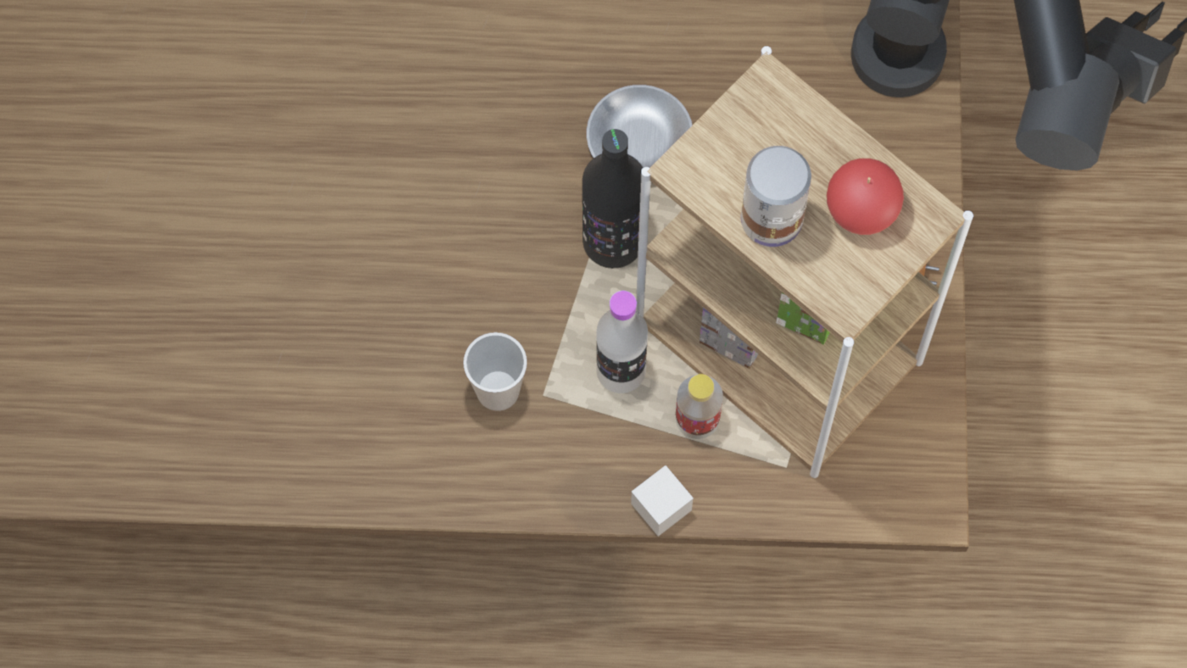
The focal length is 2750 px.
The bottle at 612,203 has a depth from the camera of 3.21 metres.
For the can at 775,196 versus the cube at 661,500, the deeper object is the cube.
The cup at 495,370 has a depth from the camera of 3.34 metres.
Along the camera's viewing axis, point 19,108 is 3.47 metres out.
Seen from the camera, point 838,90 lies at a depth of 3.48 metres.
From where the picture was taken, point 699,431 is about 3.29 metres away.
